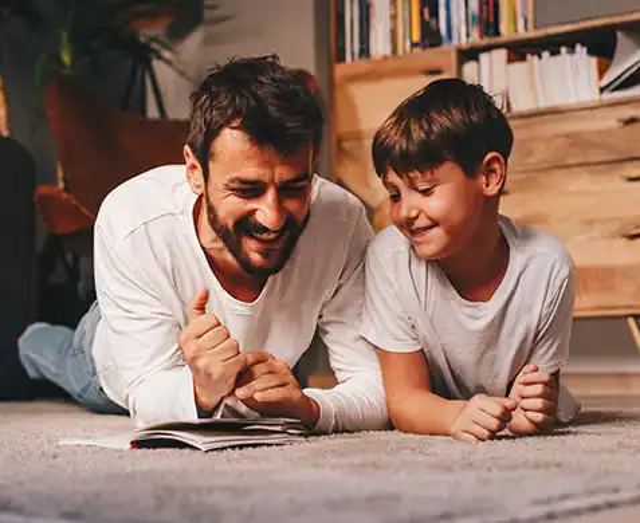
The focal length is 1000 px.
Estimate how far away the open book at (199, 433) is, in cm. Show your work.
Endpoints: (60, 442), (299, 420)
Physical size ≈ 30.7 cm
Size in the image = √((299 - 60)² + (442 - 420)²) = 240 px
Distance from the camera = focal length × physical size / size in the image = 1000 × 30.7 / 240 = 127.9 cm
